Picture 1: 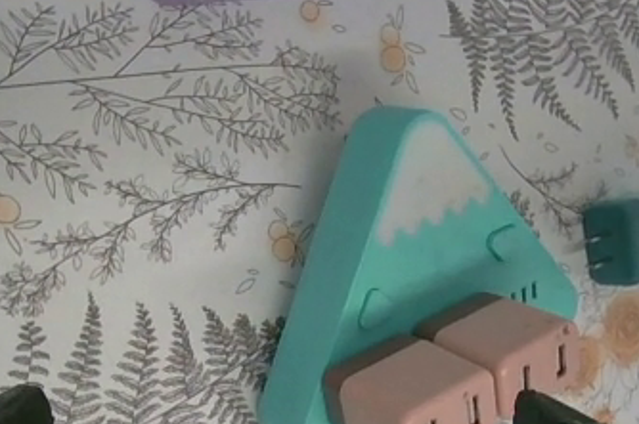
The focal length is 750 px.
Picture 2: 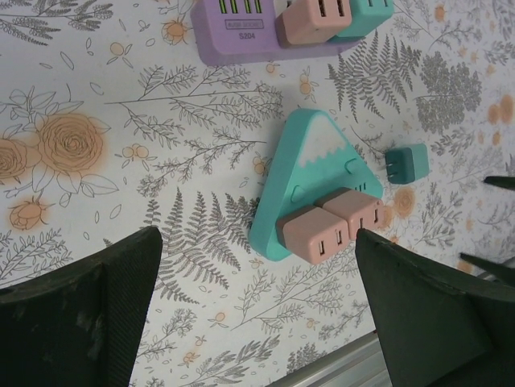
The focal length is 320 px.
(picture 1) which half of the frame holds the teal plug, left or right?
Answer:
right
